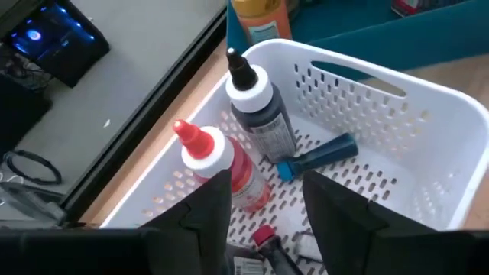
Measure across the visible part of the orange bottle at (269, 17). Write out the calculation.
Real size ≈ 4.5 cm
Opposite edges: (240, 22), (287, 15)
Apparent size = sqrt((287 - 240)^2 + (22 - 15)^2) = 48 px
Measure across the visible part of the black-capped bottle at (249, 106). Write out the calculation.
Real size ≈ 3.2 cm
Opposite edges: (233, 113), (279, 94)
Apparent size = sqrt((279 - 233)^2 + (113 - 94)^2) = 50 px
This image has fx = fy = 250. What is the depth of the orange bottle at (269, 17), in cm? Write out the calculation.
Distance = focal length * real size / apparent size = 250 * 4.5 / 48 = 23.4 cm
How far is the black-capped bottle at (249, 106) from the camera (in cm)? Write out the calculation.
Distance = focal length * real size / apparent size = 250 * 3.2 / 50 = 16.0 cm
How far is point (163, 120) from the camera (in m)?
0.29
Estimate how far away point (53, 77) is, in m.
1.97
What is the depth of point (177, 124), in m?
0.12
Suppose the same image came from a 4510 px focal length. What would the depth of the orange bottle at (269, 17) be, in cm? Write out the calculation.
Distance = focal length * real size / apparent size = 4510 * 4.5 / 48 = 422.8 cm
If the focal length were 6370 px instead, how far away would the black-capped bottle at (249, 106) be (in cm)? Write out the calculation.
Distance = focal length * real size / apparent size = 6370 * 3.2 / 50 = 407.7 cm
